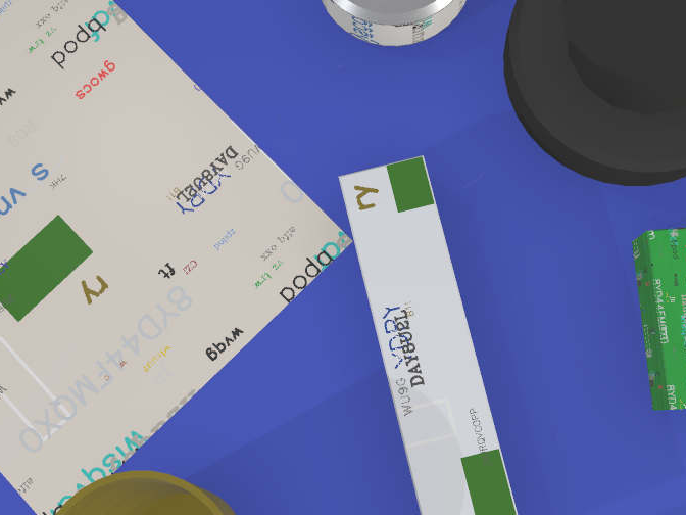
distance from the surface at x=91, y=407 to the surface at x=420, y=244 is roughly 7.4 in
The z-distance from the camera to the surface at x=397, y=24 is 17.6 in.
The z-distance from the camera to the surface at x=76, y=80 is 19.2 in.
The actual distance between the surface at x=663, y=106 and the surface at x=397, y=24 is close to 5.4 in.
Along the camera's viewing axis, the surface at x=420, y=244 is 16.6 in out.
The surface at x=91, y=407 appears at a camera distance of 17.9 in.
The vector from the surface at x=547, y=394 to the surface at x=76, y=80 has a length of 11.9 in.
